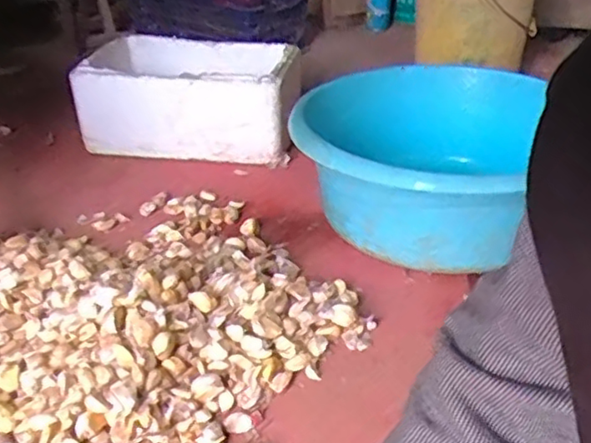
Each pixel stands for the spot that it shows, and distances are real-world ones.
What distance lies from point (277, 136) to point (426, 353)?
1.616ft

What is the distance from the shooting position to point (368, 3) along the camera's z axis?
71.76 inches

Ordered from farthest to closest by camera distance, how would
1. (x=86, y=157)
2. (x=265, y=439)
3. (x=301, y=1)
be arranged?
(x=301, y=1) → (x=86, y=157) → (x=265, y=439)

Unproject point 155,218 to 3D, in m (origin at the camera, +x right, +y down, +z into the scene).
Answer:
(-0.194, -0.004, 0.925)

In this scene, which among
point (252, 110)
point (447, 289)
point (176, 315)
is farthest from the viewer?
point (252, 110)

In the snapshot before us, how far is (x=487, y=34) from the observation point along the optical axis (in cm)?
133.3

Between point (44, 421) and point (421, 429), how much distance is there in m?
0.364

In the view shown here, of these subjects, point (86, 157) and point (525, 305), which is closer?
point (525, 305)

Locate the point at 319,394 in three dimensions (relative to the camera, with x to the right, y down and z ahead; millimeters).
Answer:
(23, 167, 627)

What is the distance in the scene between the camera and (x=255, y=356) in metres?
0.636

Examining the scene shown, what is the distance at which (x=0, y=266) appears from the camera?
2.519 feet

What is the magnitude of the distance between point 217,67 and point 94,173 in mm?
303

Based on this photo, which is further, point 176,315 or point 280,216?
point 280,216

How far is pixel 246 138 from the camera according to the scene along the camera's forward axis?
3.422ft

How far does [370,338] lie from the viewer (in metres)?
0.684

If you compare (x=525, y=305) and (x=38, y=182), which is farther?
(x=38, y=182)

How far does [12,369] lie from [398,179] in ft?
1.390

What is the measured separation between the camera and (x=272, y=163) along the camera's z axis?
1068mm

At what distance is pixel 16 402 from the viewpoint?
61.3 centimetres

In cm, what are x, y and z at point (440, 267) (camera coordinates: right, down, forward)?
(17.3, 5.5, 77.3)

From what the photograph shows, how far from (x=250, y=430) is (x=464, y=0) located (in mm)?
1015

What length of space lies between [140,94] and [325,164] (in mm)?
461

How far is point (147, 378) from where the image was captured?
1.894 feet
